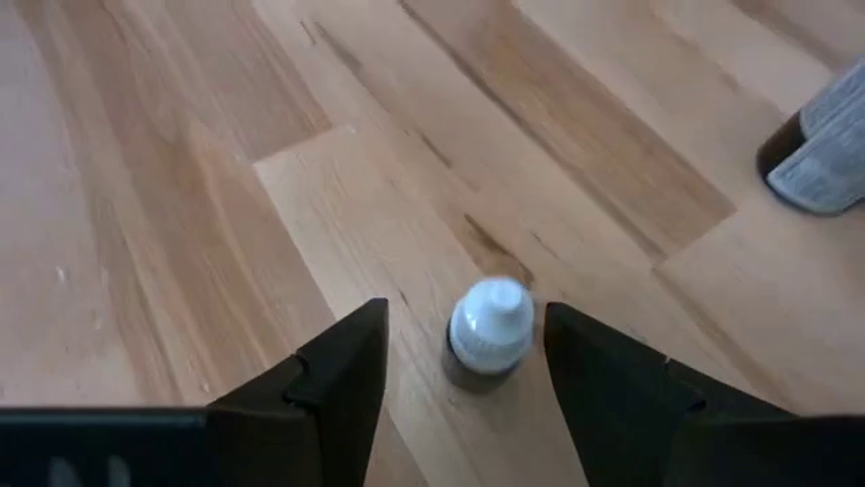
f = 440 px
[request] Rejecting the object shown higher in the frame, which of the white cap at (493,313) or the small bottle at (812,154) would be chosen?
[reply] the white cap
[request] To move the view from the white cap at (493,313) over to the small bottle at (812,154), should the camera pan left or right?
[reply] right
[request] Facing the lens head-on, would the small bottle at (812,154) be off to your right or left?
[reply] left
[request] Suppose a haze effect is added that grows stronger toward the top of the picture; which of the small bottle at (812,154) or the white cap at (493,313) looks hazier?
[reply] the small bottle
